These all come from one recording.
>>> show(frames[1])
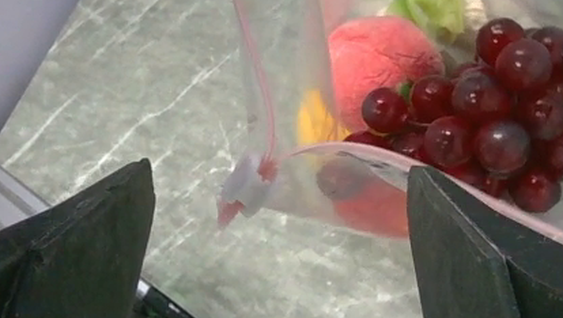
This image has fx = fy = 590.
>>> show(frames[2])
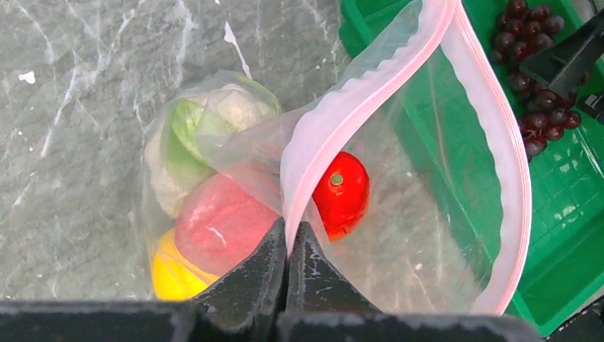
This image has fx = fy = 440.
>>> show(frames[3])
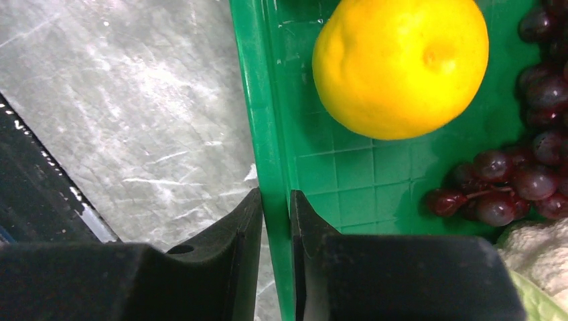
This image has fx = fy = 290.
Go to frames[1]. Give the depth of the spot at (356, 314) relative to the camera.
Close to 44 cm.

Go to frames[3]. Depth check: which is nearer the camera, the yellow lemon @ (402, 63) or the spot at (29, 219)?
Pretty sure it's the yellow lemon @ (402, 63).

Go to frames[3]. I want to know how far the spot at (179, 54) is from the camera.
The spot at (179, 54) sits about 18 cm away.

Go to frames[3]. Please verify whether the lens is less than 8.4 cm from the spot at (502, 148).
No

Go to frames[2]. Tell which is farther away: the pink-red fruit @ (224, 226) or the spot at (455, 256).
It's the spot at (455, 256).

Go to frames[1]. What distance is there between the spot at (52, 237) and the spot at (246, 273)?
I'd say 39 cm.

